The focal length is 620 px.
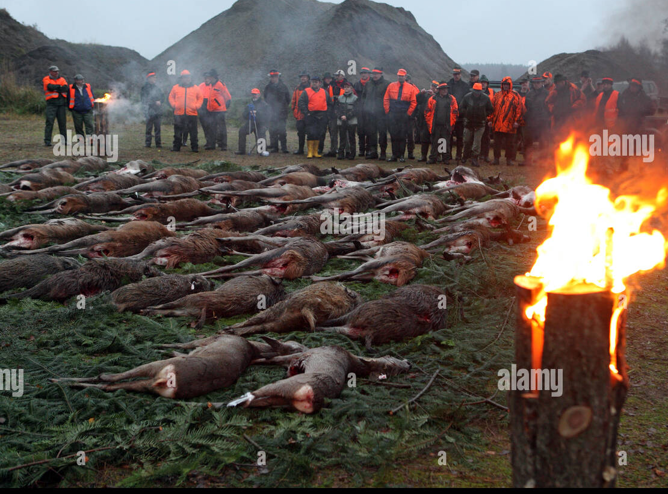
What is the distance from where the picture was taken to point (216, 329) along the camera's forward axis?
4881 mm

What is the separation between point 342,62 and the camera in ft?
118

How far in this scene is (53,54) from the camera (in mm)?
40363

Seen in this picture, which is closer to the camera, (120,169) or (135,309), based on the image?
(135,309)

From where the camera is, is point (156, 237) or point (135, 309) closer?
point (135, 309)

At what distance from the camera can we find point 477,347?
4569 mm

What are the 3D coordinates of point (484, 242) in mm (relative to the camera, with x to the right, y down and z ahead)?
(1823, -55, 7413)

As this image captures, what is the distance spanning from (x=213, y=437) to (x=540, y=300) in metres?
2.00

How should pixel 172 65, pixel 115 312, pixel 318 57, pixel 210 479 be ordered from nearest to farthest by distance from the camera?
pixel 210 479
pixel 115 312
pixel 172 65
pixel 318 57

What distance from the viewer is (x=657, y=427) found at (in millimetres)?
3473

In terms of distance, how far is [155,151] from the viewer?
1650cm

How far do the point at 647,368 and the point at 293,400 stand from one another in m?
2.52

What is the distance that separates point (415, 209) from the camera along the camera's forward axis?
8.85 meters

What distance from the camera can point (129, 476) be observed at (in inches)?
115

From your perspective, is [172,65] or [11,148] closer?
[11,148]

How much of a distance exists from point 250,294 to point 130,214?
11.8ft

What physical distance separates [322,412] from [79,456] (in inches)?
51.2

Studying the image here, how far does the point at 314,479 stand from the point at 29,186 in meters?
8.01

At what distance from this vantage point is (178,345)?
14.1 feet

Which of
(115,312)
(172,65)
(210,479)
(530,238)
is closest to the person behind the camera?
(210,479)

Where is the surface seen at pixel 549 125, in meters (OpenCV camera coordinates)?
(5.40, -3.06, 15.31)

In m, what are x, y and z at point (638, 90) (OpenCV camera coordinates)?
(6.90, -3.55, 13.76)

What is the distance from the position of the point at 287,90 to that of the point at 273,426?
1462 centimetres
